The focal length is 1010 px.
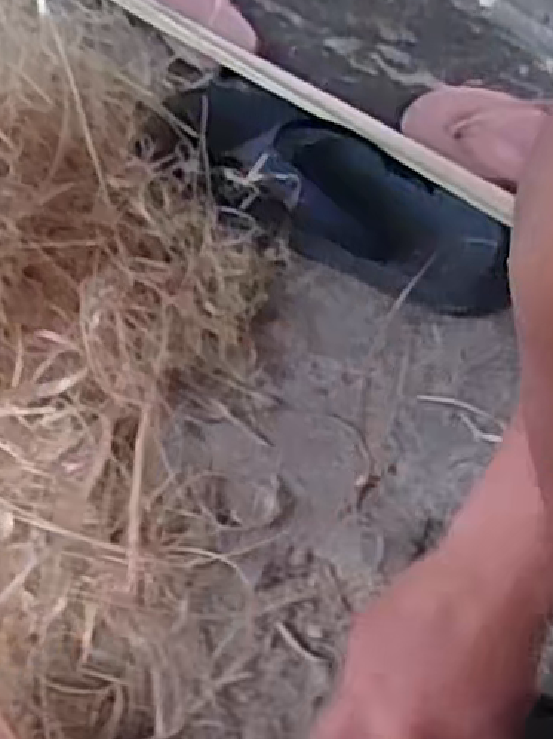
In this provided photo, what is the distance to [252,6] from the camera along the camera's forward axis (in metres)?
0.870

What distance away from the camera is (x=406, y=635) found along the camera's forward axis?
1.578ft

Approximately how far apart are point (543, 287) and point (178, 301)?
0.467 metres

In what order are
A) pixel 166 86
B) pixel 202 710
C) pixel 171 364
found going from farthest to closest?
pixel 166 86
pixel 171 364
pixel 202 710

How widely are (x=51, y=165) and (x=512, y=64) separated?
409 millimetres

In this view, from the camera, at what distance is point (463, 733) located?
0.462 meters

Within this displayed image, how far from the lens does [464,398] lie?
71.4 cm

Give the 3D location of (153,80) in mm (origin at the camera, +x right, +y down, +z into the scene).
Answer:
(-99, -235, 813)

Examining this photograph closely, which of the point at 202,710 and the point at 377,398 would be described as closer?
the point at 202,710

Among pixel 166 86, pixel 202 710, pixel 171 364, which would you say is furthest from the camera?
pixel 166 86

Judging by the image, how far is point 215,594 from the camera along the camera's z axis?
25.42 inches

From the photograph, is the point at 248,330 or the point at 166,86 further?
the point at 166,86

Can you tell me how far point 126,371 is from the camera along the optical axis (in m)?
0.656

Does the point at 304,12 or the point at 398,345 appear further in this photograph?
the point at 304,12

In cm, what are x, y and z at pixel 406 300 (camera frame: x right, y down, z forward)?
(9.5, -5.1, 73.1)

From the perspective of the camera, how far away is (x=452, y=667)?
465 millimetres

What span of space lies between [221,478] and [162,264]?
0.522 ft

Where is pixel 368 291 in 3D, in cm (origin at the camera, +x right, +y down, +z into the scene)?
(6.9, -5.8, 74.6)

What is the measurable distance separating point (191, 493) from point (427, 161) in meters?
0.313

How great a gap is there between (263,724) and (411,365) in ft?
0.857

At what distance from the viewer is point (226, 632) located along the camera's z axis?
0.639 metres

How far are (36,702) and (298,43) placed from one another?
1.810ft

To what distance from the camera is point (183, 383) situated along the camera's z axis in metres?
0.695
